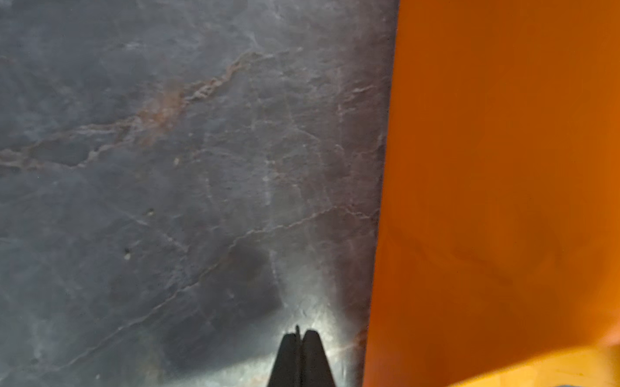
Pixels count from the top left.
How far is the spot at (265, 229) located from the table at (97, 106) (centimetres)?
6.8 cm
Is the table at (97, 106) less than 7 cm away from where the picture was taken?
no
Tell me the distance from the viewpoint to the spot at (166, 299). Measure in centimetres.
10.2 cm
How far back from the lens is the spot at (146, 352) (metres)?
0.102 m
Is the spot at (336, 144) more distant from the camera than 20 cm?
no
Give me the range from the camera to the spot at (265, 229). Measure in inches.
4.3 in
